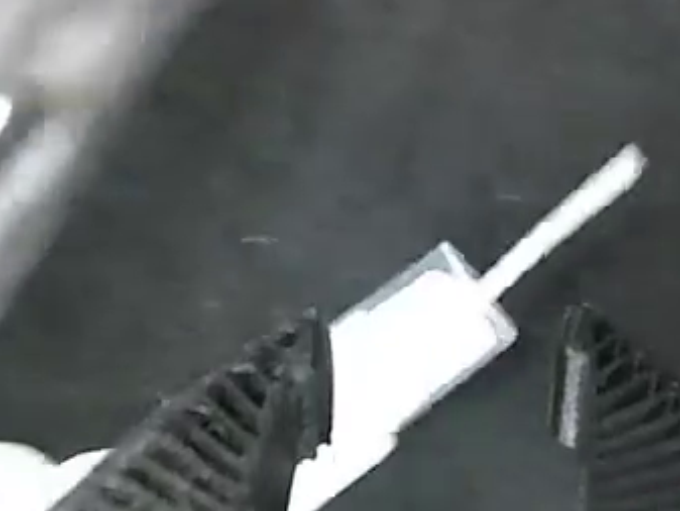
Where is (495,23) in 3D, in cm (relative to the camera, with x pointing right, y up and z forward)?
(2.1, 3.2, 12.4)

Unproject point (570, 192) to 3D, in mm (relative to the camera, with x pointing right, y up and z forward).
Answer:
(33, 9, 129)

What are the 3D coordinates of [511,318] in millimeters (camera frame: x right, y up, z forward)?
(26, -9, 135)

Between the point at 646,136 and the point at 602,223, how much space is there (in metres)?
0.014

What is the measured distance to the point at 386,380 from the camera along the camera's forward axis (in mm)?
140

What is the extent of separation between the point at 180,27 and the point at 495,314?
0.203 ft

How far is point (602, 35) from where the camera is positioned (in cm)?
12.2

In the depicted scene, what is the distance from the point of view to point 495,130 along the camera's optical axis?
12.8 centimetres

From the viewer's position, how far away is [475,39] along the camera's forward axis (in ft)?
0.411

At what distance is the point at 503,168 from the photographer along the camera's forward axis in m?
0.129

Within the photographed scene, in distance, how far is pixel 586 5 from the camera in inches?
4.79

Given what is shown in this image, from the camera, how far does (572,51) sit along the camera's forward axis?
12.4cm

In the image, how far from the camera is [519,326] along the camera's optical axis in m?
0.135

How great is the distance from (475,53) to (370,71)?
0.015 meters

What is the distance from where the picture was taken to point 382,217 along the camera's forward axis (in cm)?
13.4

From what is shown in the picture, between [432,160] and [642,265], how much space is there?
0.034 m

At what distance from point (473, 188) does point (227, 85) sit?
0.126 feet
